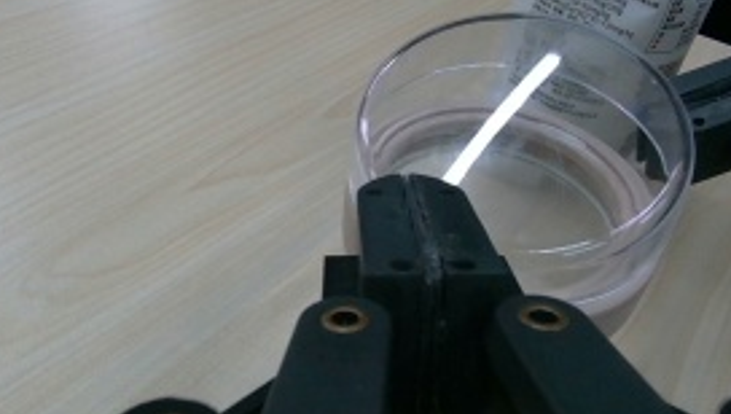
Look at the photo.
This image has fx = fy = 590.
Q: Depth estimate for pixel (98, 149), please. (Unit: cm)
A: 29.0
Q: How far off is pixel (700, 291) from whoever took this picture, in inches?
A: 9.9
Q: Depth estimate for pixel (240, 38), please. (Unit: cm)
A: 37.9
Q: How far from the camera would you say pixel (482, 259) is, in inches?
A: 3.3
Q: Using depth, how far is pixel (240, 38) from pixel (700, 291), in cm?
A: 29.8
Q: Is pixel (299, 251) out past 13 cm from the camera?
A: Yes.
